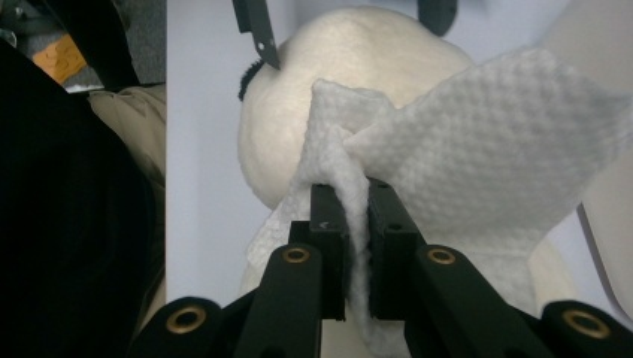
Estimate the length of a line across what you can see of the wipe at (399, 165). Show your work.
Real span ≈ 8.7 cm
Edges: (310, 115), (536, 243)
Apparent span = sqrt((536 - 310)^2 + (243 - 115)^2) = 260 px
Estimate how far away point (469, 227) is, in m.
0.110
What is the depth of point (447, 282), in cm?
6.1
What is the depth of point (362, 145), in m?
0.100
